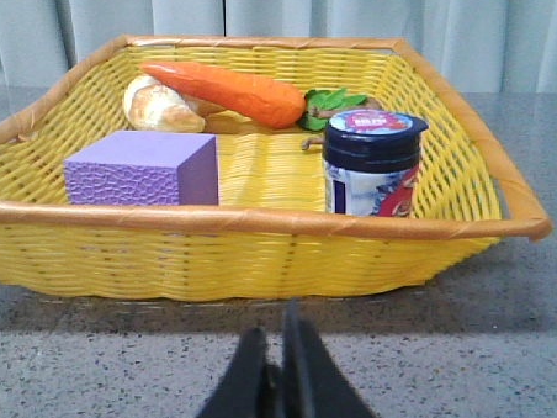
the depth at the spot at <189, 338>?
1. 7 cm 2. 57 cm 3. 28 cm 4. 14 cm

3

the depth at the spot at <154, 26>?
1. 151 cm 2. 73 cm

2

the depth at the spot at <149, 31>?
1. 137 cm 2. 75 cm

2

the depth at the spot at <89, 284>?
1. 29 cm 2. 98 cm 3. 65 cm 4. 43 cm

1

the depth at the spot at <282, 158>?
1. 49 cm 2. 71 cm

1

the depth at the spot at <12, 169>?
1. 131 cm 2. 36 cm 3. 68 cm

2

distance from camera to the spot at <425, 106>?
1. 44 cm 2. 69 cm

1

